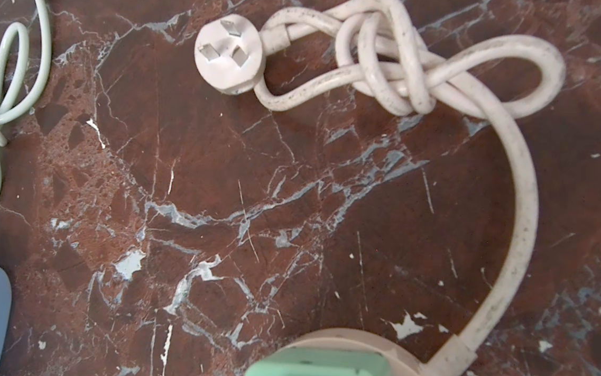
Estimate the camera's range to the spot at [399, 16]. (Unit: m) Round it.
0.15 m
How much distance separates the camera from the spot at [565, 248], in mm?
154 mm
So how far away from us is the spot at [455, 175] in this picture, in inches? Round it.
7 in
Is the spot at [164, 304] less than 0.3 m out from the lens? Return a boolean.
true
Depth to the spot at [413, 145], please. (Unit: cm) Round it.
18 cm
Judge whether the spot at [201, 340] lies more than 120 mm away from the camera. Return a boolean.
true
